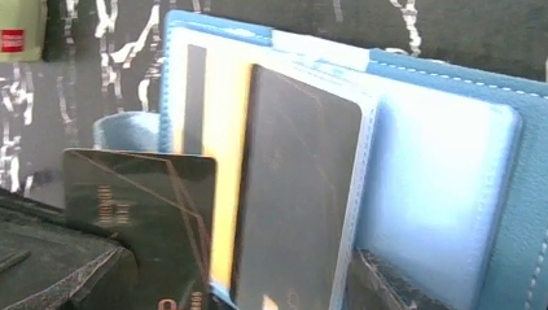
Which is closer to where the photo was taken from, pixel (x=115, y=308) or the dark credit card near (x=149, y=228)?
Answer:
pixel (x=115, y=308)
Please determine whether pixel (x=457, y=239) is closer to the camera than pixel (x=154, y=36). (yes/no)
Answer:
Yes.
In this picture, how far from the camera is pixel (x=380, y=143)? [inches] Just the number.
Answer:
6.3
